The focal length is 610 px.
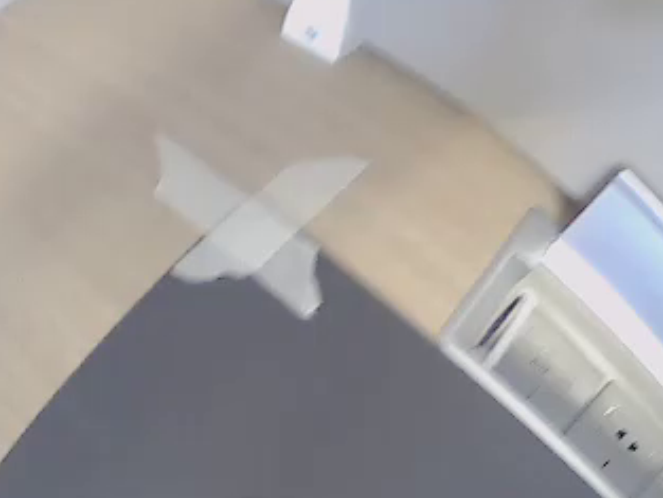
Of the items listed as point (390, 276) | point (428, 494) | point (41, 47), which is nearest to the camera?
point (428, 494)

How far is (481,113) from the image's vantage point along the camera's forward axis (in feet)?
1.070

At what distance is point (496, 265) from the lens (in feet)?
1.011

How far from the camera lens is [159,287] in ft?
0.886

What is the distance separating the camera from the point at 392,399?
0.265 metres

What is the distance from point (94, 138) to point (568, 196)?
281 millimetres

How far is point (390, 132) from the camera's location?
33.4 cm

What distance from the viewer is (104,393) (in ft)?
0.800

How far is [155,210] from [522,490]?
0.225 m

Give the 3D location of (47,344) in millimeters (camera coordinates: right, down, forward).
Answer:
(-132, 39, 249)

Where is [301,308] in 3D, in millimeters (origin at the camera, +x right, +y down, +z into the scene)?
(-14, 27, 277)

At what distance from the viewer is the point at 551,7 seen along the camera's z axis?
23.4cm

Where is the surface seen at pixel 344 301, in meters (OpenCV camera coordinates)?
(0.006, 0.025, 0.282)

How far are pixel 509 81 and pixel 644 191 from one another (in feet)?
0.304

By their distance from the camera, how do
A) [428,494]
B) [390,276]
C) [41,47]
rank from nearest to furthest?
[428,494]
[390,276]
[41,47]

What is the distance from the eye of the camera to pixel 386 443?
0.837 feet

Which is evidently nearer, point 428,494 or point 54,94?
point 428,494

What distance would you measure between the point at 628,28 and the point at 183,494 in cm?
29.4

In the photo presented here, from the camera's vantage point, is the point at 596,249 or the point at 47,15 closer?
the point at 596,249

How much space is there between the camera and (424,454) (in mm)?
256

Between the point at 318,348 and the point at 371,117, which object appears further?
the point at 371,117

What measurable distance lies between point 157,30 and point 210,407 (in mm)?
253

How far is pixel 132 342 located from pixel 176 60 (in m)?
0.183
